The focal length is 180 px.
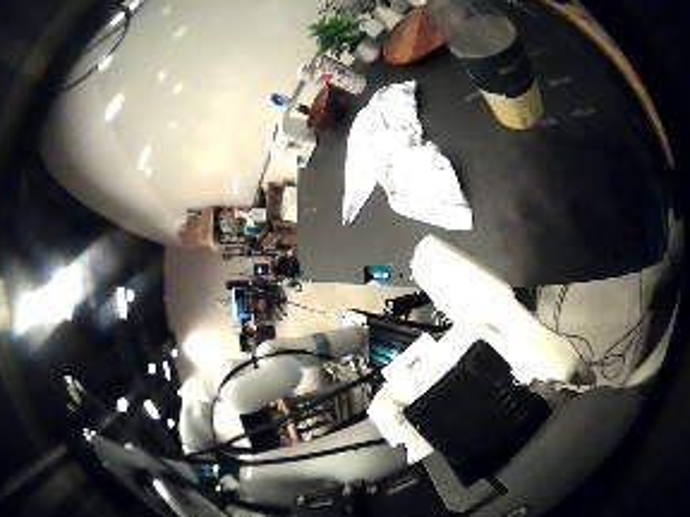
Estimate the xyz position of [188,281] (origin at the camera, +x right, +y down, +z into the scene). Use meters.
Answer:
(-4.565, 0.755, 4.314)

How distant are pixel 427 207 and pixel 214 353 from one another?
20.682 feet

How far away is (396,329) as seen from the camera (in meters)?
0.48

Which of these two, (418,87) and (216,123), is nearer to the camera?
(418,87)

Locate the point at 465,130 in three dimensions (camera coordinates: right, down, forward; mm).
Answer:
(206, -215, 225)

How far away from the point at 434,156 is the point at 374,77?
45.5 centimetres

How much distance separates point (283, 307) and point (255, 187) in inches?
127.99

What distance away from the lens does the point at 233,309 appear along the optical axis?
4.32m

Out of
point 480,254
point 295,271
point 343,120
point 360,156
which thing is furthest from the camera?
point 295,271

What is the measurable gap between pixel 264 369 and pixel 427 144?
1.916ft

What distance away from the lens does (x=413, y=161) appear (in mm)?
283

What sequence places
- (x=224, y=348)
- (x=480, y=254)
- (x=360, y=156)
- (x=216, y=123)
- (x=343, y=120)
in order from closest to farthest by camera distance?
(x=480, y=254) < (x=360, y=156) < (x=343, y=120) < (x=216, y=123) < (x=224, y=348)

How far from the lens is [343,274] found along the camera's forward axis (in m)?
0.56

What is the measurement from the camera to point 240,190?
172.1 centimetres

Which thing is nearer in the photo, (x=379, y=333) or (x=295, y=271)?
(x=379, y=333)

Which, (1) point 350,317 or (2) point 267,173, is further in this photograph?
(2) point 267,173

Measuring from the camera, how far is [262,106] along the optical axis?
2.528 ft

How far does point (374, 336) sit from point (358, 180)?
46.4 centimetres

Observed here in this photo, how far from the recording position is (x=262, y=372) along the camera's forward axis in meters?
0.36

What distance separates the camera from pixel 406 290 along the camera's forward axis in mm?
1316

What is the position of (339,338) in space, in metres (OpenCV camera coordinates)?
(-0.020, 0.251, 0.549)

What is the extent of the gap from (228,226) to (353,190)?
143.8 cm

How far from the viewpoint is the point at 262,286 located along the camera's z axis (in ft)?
14.21
